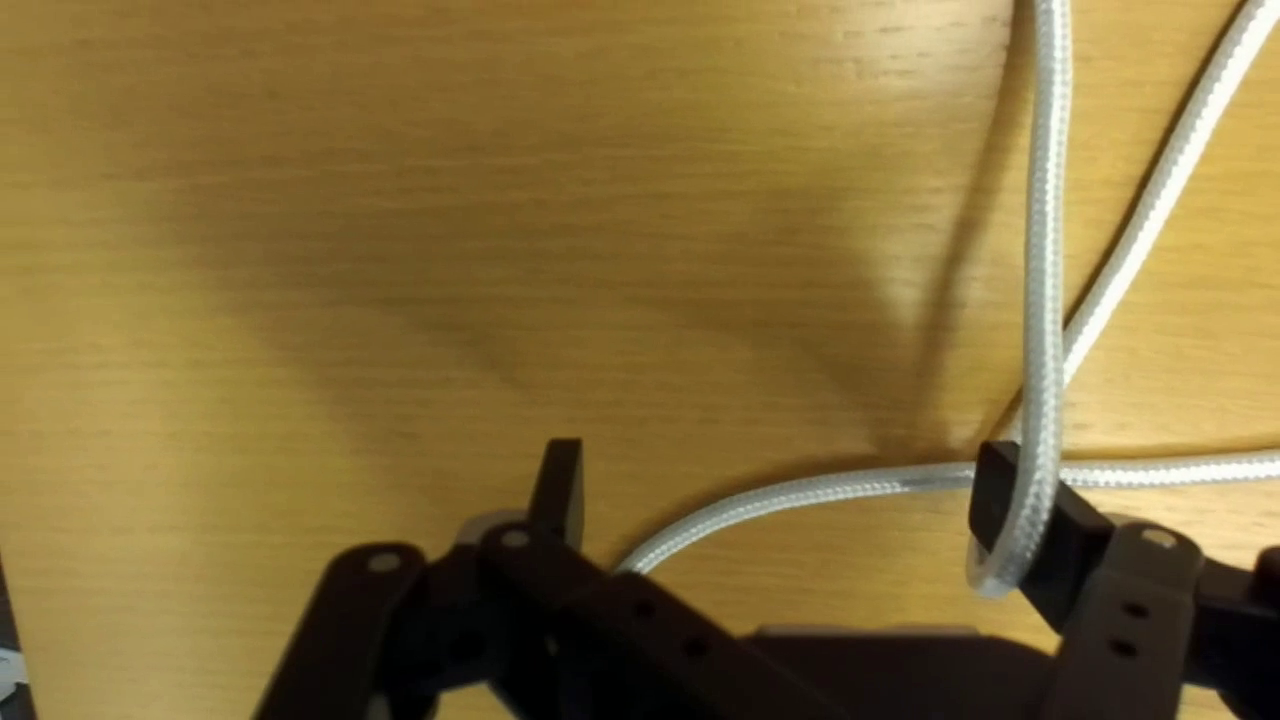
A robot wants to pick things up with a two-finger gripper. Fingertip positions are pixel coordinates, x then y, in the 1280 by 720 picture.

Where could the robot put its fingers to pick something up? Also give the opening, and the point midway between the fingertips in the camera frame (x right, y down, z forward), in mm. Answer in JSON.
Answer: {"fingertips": [[923, 267], [1145, 304]], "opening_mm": 47, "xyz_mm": [85, -17, 160]}

